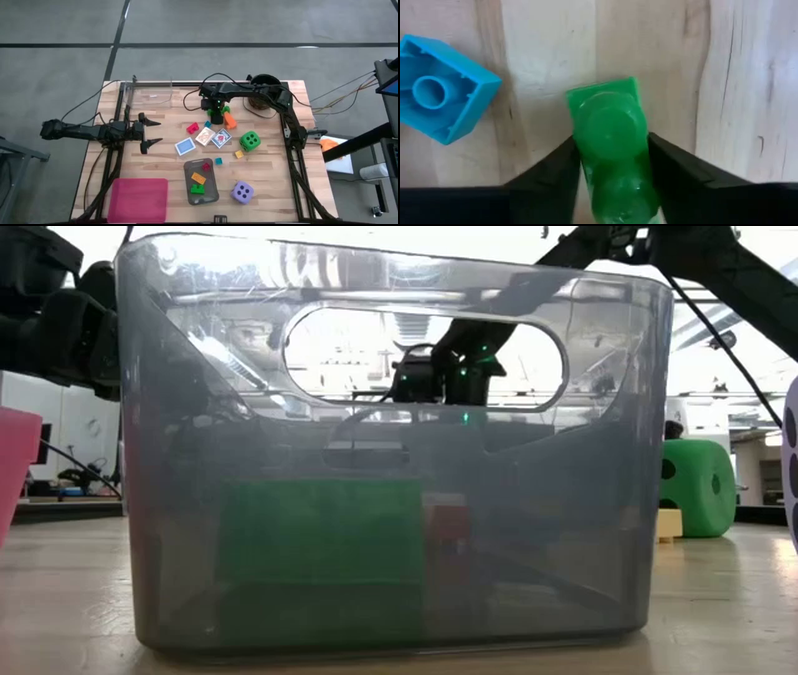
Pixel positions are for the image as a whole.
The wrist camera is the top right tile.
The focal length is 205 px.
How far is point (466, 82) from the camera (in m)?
0.089
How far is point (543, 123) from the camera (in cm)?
11.6
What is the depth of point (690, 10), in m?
0.105
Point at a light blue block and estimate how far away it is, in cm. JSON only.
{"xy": [442, 114], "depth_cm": 9.1}
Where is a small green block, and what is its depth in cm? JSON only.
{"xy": [610, 140], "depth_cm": 8.1}
